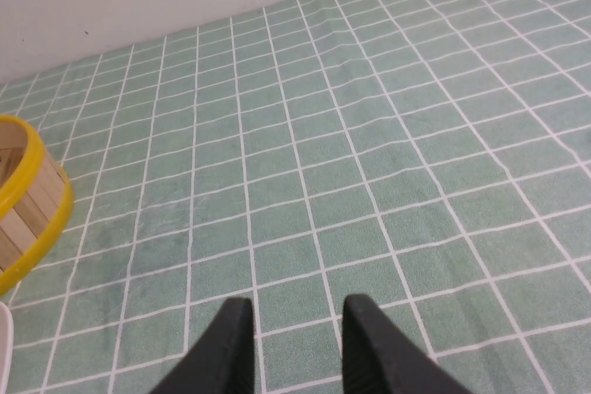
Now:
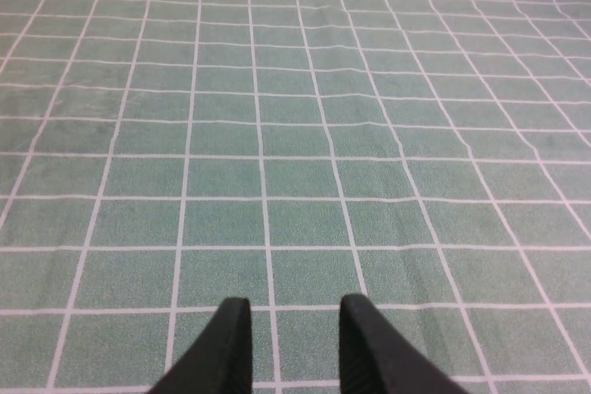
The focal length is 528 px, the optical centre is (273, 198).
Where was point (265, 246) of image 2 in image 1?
[331, 317]
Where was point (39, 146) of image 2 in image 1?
[133, 269]
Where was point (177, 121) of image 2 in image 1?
[237, 215]
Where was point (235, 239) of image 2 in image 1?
[305, 316]
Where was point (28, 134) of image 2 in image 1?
[124, 261]
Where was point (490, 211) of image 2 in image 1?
[537, 230]
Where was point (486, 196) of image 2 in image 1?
[531, 215]
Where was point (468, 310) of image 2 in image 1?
[528, 338]
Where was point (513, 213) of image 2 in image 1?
[561, 226]
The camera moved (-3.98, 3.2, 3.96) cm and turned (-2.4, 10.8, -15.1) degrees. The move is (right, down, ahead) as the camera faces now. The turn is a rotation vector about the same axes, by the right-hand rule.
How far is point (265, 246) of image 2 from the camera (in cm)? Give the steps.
Match in image 1: (331, 317)
Lens distortion: small
With the camera's turn undone = (331, 317) rotated by (2.4, -10.8, 15.1) degrees = (202, 292)
Disparity in x = 202 - 265 = -63 px
Pixels from centre = 202 - 273 = -71 px
Depth = (focal length * move right - pixels from centre * move ahead) / disparity = (528 * (-3.98) - (-71) * 3.96) / (-63) = (-2101.44 - (-281.16)) / (-63) = -1820.28 / (-63) = 28.9 cm
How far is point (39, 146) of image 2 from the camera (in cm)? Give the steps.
Match in image 1: (133, 269)
Lens distortion: small
With the camera's turn undone = (133, 269) rotated by (2.4, -10.8, 15.1) degrees = (9, 196)
Disparity in y = 196 - 146 = 50 px
Pixels from centre = 196 - 198 = -2 px
Depth = (focal length * move down - pixels from centre * move ahead) / disparity = (528 * 3.2 - (-2) * 3.96) / 50 = (1689.6 - (-7.92)) / 50 = 1697.52 / 50 = 34.0 cm
